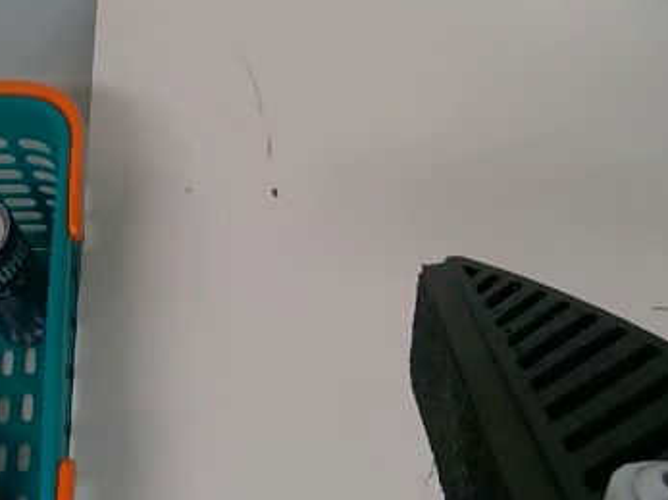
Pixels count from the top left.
Report the depth value at the surface at (328, 441).
Around 443mm.

So how far away from us is the surface at (387, 316) in this picture?
Maybe 477mm.

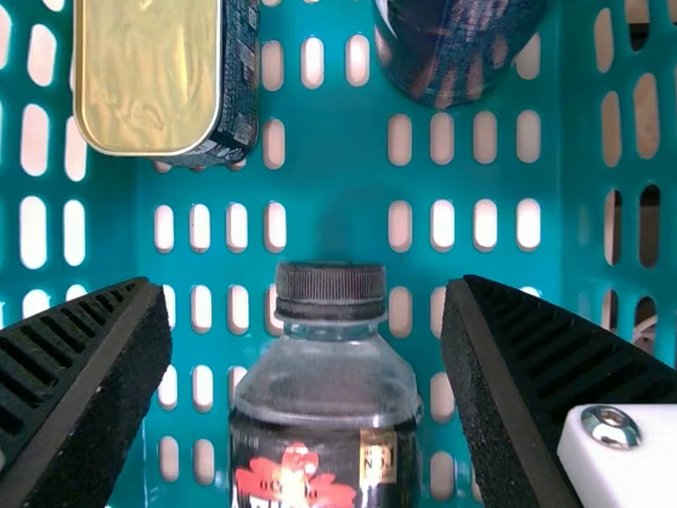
Report the depth value at the black cap at pixel (332, 293).
Around 158mm.

So how far away from us is the surface at (229, 23) in this picture?
Maybe 170mm.

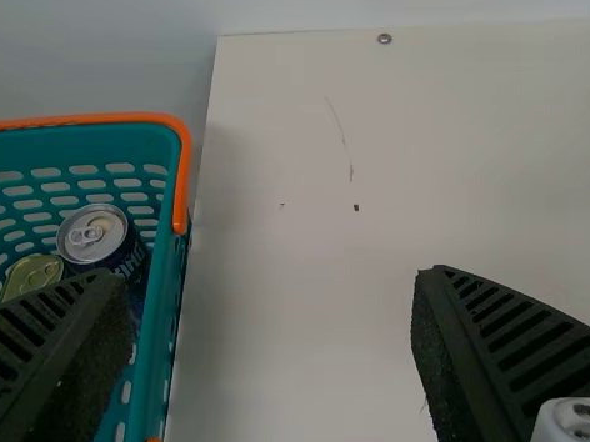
Report the depth value at the basket at pixel (164, 307).
Around 289mm.

So how far away from us is the surface at (300, 219) in this picture?
Maybe 382mm.

